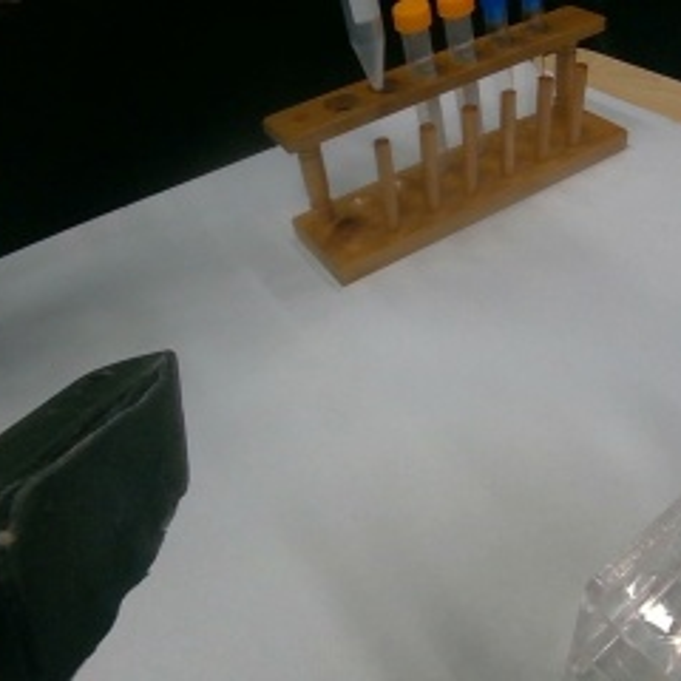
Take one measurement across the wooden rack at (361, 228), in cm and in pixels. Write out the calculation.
Real span: about 19.4 cm
Opposite edges: (311, 198), (582, 96)
Apparent span = sqrt((582 - 311)^2 + (198 - 96)^2) = 290 px
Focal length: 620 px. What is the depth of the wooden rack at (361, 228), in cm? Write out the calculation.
Distance from the camera = focal length * real span / apparent span = 620 * 19.4 / 290 = 41.5 cm
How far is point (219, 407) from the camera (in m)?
0.316
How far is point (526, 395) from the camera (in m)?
0.304
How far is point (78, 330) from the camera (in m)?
0.368
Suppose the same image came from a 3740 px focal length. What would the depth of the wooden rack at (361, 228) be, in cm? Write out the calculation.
Distance from the camera = focal length * real span / apparent span = 3740 * 19.4 / 290 = 250.2 cm
